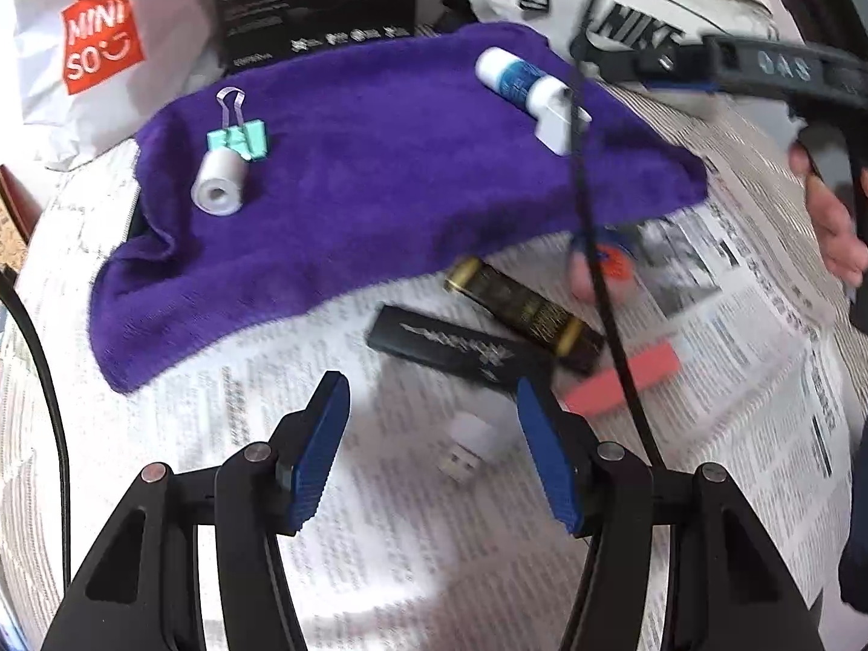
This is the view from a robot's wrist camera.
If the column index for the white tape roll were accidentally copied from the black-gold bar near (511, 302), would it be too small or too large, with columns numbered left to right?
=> too large
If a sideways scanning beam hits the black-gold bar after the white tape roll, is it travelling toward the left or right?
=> right
